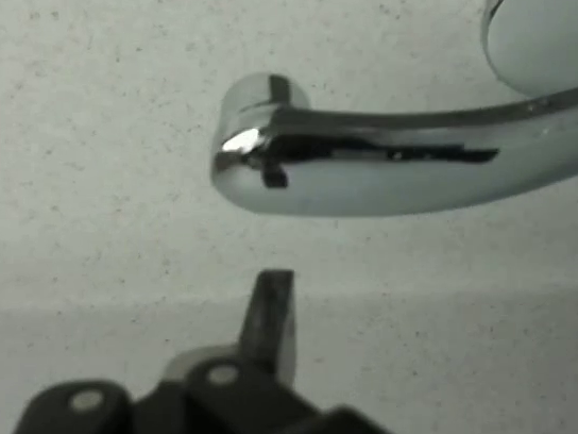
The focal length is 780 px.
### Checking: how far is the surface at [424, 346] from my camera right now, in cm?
36.0

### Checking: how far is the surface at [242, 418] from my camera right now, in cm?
10.7

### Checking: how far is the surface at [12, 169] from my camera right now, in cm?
36.1

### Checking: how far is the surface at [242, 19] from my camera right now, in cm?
30.4

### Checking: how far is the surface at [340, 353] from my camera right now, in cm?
36.4

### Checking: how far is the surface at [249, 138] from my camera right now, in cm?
16.7

